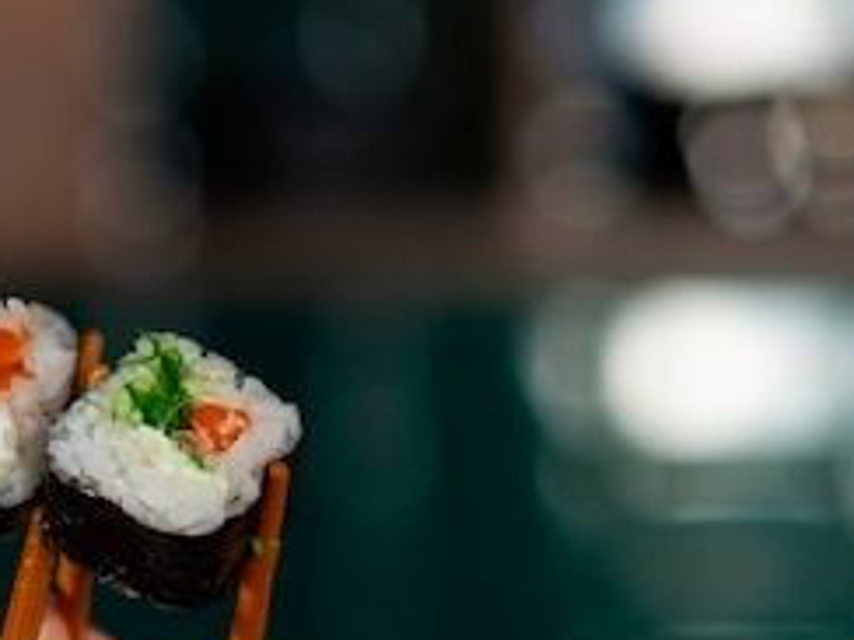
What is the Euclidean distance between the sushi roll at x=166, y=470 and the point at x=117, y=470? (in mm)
The sushi roll at x=166, y=470 and the point at x=117, y=470 are 7 mm apart.
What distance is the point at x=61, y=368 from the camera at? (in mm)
The camera is separated from the point at x=61, y=368 by 639 mm.
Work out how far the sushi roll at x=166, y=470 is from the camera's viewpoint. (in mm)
The range from the camera to the sushi roll at x=166, y=470 is 626 mm.
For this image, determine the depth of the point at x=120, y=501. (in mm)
From the lens, the point at x=120, y=501 is about 624 mm away.
